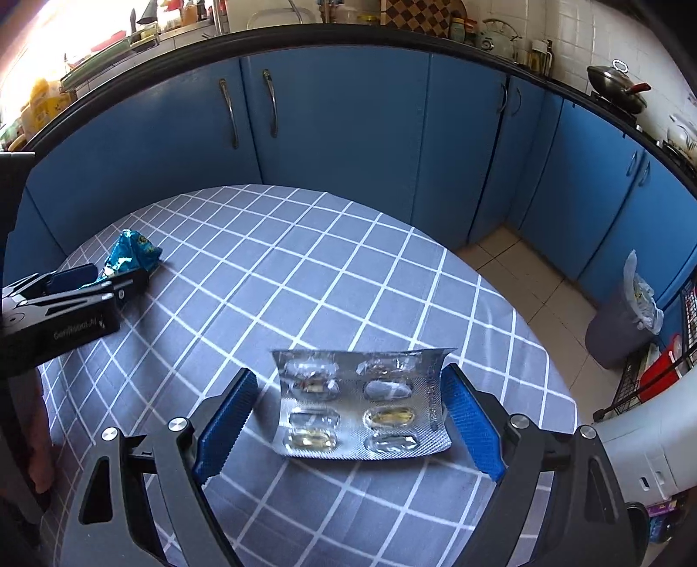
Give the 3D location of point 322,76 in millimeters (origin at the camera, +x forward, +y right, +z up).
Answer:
(315, -40, 346)

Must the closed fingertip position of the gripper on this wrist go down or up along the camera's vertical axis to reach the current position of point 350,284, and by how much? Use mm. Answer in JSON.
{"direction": "up", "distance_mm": 43}

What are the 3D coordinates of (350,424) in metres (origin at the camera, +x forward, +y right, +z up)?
(0.103, 0.001, -0.054)

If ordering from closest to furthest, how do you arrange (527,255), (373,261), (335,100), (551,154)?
(373,261) < (335,100) < (551,154) < (527,255)

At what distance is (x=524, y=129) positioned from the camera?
0.671 m

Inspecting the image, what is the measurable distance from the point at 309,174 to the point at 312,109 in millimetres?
124

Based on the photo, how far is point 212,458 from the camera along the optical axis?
0.064m

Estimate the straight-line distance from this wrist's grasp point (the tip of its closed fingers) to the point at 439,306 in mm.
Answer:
60

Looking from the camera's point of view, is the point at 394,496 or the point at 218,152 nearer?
the point at 394,496

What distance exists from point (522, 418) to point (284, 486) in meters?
0.095

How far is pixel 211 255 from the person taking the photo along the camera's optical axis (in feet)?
0.567

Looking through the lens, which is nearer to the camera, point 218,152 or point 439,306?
point 439,306

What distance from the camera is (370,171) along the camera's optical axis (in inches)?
20.24

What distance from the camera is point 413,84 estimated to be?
39.7cm

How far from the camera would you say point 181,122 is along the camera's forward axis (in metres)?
0.256

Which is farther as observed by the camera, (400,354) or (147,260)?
(147,260)

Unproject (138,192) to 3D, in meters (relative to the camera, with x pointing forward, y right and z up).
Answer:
(0.282, -0.308, 0.152)

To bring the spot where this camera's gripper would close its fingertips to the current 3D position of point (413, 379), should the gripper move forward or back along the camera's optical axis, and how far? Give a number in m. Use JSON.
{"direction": "back", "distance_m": 0.019}

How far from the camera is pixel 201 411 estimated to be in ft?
0.246

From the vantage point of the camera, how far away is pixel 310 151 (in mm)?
410

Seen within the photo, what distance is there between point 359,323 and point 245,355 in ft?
0.202

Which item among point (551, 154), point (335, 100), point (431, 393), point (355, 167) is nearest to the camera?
point (431, 393)

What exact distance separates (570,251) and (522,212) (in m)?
0.292

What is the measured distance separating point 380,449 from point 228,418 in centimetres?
5.9

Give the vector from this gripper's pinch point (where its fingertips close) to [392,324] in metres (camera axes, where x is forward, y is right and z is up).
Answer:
(0.008, 0.022, 0.022)

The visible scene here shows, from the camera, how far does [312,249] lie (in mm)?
172

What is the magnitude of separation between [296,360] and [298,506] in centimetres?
6.4
